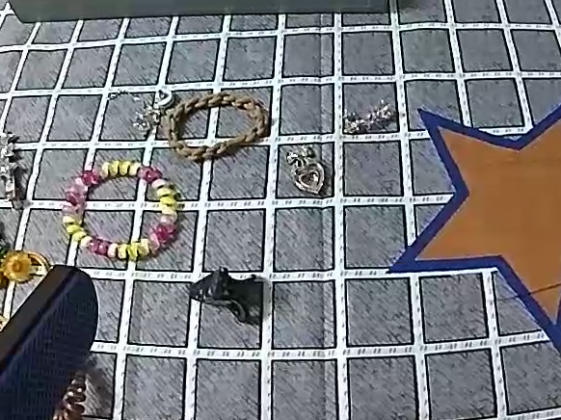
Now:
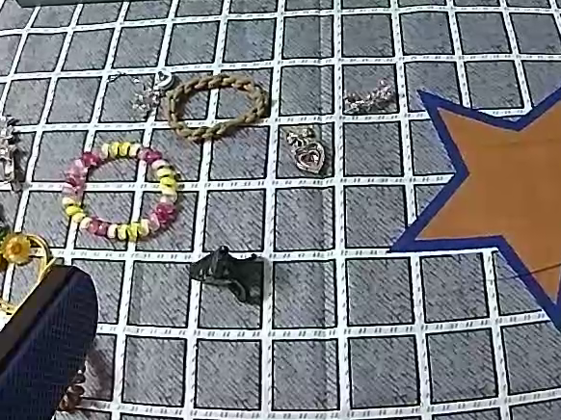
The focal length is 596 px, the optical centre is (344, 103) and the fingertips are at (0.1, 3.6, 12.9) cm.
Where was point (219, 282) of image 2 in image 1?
[218, 302]
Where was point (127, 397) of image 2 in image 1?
[127, 415]
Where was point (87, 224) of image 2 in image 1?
[87, 243]
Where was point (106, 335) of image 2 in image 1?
[106, 354]
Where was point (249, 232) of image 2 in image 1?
[248, 252]
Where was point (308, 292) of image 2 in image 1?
[308, 312]
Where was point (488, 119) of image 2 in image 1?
[488, 138]
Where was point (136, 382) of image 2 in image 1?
[136, 401]
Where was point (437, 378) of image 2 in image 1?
[435, 398]
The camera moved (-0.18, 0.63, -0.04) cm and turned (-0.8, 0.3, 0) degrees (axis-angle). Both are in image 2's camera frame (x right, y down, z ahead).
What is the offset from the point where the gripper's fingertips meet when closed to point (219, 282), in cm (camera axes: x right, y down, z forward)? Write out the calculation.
Match in image 1: (218, 302)
Lens distortion: too large to triangulate
Depth ~ 29.8 cm
Right of the camera ~ -6.6 cm
Down from the camera ~ 9.4 cm
Offset = (right, down, depth) - fingertips = (-6.6, 9.4, 29.8) - (0.1, 3.6, 12.9) = (-6.7, 5.8, 16.9) cm
If I closed now, would that point be between the fingertips? no
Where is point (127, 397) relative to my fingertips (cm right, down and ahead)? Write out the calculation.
Match in image 1: (127, 415)
Lens distortion: too large to triangulate
Depth ~ 26.2 cm
Right of the camera ~ -11.1 cm
Down from the camera ~ 14.9 cm
Offset = (right, down, depth) - fingertips = (-11.1, 14.9, 26.2) - (0.1, 3.6, 12.9) = (-11.2, 11.3, 13.3) cm
If I closed now, would that point be between the fingertips? no
